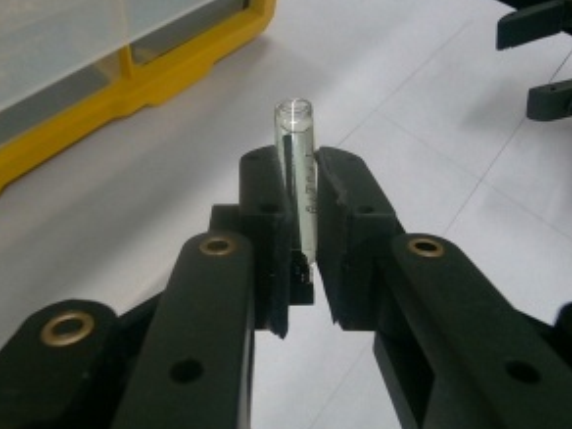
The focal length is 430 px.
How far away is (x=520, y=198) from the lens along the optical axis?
12.15 inches

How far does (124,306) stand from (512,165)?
289mm

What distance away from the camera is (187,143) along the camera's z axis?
279 millimetres

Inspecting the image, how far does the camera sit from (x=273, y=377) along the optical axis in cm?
20.9

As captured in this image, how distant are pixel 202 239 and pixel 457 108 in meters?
0.325

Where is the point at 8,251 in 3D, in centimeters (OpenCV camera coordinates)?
(-14.7, 2.0, 21.7)

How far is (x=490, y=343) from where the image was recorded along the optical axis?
5.8 cm

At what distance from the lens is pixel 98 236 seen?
232 millimetres

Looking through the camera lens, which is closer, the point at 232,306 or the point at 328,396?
the point at 232,306

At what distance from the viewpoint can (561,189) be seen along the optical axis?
0.322m

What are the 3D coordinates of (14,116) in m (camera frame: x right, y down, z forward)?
(-0.150, -0.054, 0.229)

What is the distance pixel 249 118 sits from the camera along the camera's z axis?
30.3 cm

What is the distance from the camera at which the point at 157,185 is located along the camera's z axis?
25.7 centimetres

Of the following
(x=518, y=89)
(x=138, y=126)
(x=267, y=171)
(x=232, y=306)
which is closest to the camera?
(x=232, y=306)

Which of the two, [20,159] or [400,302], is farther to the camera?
[20,159]

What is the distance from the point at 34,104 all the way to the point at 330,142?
0.187 m

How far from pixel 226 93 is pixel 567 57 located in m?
0.346
